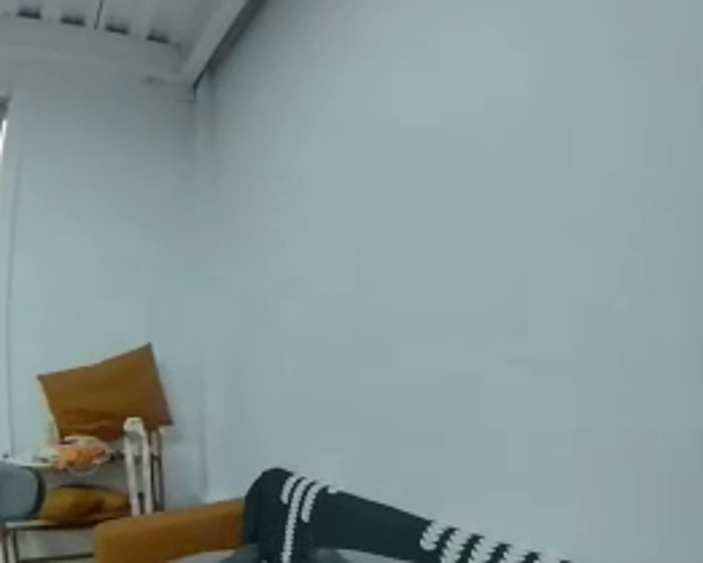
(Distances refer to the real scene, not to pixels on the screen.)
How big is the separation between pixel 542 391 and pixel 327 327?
0.73 meters

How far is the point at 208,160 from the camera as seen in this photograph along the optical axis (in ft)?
7.43

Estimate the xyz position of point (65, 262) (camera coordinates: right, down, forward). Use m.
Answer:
(-1.397, -0.129, 1.730)

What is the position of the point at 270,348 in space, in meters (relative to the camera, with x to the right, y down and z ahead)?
(-0.319, 0.267, 1.592)

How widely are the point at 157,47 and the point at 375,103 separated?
1816 mm

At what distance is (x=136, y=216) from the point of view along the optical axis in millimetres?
1998

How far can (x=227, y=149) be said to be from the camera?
6.901 feet

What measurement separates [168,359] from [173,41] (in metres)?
1.96

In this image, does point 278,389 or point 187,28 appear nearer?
point 278,389

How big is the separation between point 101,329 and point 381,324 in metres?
1.44

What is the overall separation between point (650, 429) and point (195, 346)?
1959mm

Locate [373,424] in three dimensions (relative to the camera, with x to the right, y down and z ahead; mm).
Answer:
(69, 407, 1137)

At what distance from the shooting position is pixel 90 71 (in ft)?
6.59

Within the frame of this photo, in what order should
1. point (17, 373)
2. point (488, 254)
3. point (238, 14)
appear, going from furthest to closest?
point (238, 14), point (17, 373), point (488, 254)

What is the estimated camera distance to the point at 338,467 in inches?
48.38

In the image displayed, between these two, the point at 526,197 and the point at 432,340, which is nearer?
the point at 526,197

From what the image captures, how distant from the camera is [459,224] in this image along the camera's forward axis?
1.00 m

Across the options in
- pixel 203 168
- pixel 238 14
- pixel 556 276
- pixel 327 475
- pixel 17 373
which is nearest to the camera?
pixel 556 276

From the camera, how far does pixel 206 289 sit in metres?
2.12

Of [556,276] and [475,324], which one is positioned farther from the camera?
[475,324]

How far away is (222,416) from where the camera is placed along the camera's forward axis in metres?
1.89

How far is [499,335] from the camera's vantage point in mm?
884

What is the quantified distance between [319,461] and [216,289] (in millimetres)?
1126
